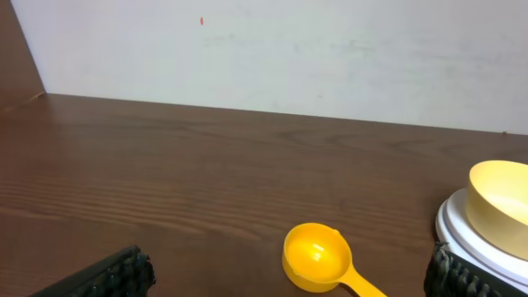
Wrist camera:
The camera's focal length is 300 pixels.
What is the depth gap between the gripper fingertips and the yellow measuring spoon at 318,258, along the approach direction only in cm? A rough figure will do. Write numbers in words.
Fifteen centimetres.

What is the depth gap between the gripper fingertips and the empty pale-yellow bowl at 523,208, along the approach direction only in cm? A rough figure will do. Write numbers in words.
Twenty centimetres.

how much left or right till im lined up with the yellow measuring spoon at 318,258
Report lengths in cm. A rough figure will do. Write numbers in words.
Right: three centimetres.

